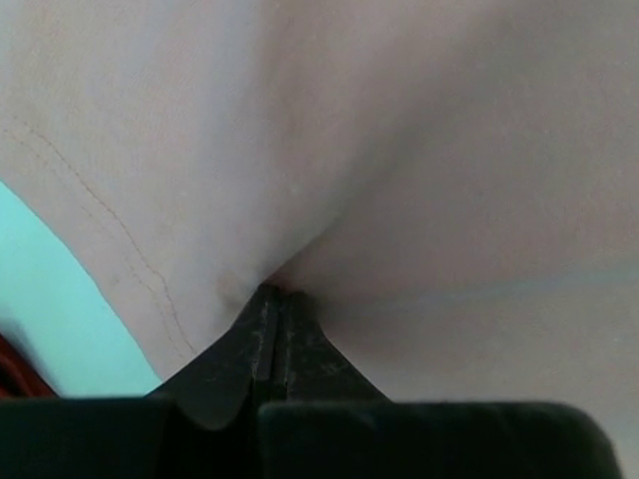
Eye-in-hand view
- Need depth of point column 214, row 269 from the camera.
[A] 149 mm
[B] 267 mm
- [A]
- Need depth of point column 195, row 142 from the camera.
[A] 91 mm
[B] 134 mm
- [B]
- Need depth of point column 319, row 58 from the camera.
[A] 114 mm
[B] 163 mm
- [A]
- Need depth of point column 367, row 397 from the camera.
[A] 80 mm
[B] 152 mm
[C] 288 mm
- [A]
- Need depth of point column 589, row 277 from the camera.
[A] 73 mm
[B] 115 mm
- [B]
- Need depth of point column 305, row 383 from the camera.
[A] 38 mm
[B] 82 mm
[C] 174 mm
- [B]
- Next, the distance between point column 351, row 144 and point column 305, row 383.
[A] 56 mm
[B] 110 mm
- [A]
